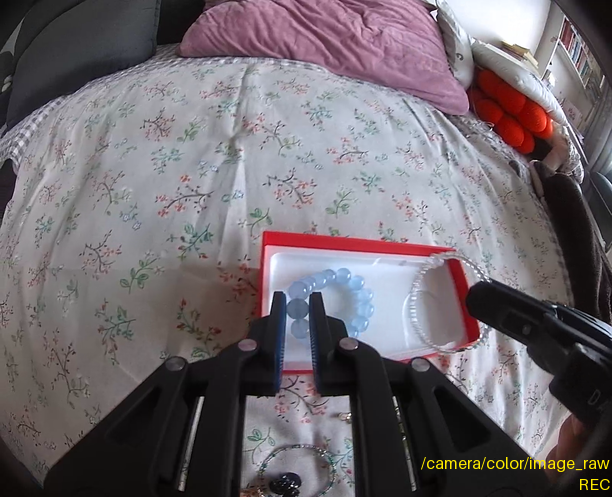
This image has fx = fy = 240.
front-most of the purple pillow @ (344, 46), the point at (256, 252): the point at (256, 252)
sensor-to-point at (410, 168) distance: 12.3 inches
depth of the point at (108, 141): 9.7 inches
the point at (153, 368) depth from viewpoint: 5.3 inches
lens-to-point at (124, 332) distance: 5.6 inches
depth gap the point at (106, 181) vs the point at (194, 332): 2.0 inches
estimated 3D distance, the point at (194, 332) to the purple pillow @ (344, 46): 24.2 inches
